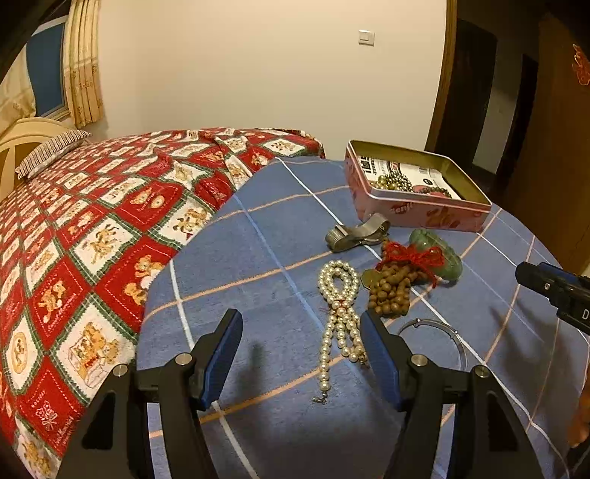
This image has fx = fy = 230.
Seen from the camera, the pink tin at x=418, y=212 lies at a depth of 24.5 centimeters.
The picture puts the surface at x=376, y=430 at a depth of 9.9 centimeters.
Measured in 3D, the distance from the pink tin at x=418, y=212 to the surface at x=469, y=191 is 14.6 centimeters.
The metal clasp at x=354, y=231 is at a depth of 22.7 centimeters.
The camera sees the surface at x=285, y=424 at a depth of 10.2 centimeters.
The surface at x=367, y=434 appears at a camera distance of 9.7 centimeters.
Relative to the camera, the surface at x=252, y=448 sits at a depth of 8.8 centimeters.
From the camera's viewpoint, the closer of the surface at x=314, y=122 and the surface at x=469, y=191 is the surface at x=469, y=191.
